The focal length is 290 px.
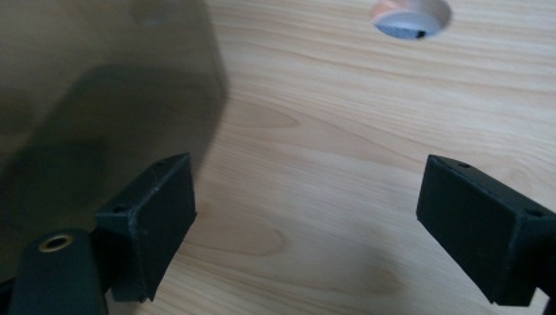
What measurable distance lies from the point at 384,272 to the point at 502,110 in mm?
103

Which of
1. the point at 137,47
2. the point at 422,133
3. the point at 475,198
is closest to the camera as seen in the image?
the point at 475,198

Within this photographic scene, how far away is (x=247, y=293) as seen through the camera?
4.82 inches

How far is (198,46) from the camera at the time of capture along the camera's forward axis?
0.670 feet

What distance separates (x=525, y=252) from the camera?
0.197 ft

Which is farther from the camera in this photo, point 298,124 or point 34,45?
point 34,45

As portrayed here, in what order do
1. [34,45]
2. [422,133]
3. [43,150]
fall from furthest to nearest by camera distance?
[34,45]
[43,150]
[422,133]

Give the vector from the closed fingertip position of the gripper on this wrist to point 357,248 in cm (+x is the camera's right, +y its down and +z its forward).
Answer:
(2.6, 3.3, 1.2)

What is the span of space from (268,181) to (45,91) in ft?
0.612

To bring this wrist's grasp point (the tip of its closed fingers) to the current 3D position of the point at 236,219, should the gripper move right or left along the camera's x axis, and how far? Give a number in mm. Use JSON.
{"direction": "left", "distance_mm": 29}

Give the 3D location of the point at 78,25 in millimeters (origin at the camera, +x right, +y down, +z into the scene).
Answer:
(-170, -112, 241)

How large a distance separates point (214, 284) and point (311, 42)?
15.4cm

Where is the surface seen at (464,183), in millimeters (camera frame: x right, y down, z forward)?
(48, 7, 73)

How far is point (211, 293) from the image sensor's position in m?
0.125

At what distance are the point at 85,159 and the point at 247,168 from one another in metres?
0.102

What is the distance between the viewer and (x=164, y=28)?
8.67 inches

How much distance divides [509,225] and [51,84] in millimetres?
272

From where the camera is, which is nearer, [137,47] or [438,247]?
[438,247]

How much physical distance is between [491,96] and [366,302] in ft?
0.405

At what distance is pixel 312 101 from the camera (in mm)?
165

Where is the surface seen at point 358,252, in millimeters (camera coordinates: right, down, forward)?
(35, 41, 123)

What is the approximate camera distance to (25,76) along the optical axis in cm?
21.9

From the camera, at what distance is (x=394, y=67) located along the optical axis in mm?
168

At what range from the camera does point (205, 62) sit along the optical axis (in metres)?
0.195

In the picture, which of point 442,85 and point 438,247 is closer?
point 438,247

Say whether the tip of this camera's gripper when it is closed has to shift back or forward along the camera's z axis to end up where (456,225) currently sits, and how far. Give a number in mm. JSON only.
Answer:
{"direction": "back", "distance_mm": 37}

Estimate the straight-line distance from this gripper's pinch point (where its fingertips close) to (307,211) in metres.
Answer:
0.030
